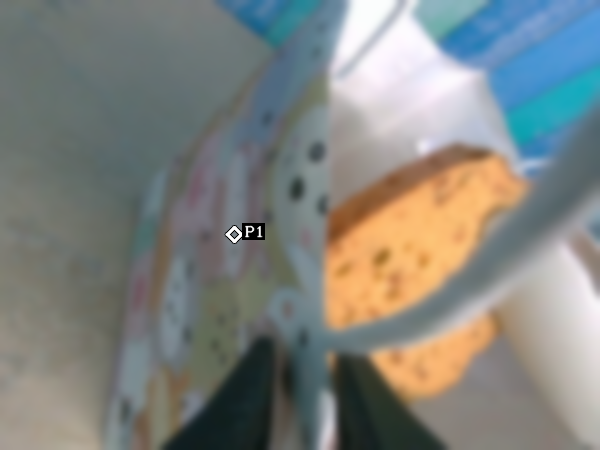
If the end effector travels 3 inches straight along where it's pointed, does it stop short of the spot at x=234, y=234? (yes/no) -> No.
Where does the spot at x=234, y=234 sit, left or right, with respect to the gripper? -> Left.
